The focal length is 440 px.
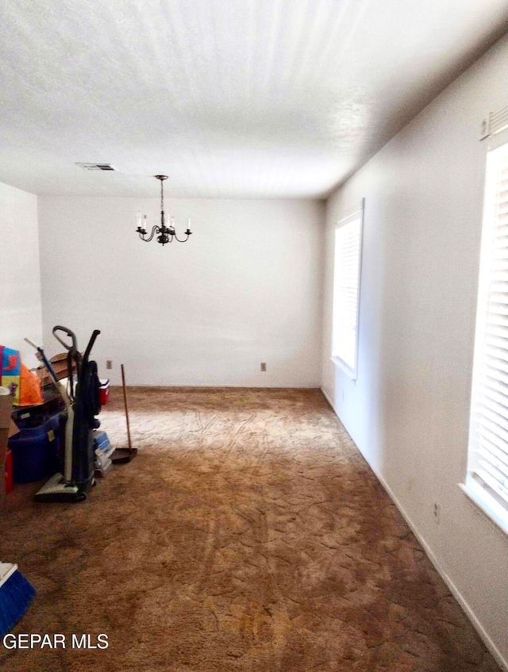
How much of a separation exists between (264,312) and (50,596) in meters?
4.41

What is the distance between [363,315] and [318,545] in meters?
2.02

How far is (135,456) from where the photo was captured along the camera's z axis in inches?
153

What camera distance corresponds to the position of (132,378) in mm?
6207

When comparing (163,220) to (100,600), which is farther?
(163,220)

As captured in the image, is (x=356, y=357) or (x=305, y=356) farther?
(x=305, y=356)

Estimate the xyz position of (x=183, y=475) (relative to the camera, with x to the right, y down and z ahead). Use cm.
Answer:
(-56, 111, 352)

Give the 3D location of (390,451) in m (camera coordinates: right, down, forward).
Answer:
(0.99, 0.83, 3.20)

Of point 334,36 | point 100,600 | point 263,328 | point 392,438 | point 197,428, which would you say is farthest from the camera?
point 263,328

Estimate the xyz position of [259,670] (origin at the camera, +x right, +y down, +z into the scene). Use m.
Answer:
(0.02, 1.34, 1.77)

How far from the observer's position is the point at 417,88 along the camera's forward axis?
2.32 metres

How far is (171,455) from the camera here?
3932mm

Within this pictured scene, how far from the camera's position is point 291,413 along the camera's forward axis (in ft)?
16.8

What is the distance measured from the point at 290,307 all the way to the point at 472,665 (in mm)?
4671

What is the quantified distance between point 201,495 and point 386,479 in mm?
1371

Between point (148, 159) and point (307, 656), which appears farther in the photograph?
point (148, 159)

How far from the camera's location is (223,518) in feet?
9.53

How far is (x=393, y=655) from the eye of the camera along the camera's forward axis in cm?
184

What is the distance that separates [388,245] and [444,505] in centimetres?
181

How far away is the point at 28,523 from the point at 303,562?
1.78m

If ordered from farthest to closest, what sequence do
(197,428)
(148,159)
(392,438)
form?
(197,428) → (148,159) → (392,438)

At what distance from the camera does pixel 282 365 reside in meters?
6.21

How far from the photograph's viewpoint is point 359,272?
4047 mm
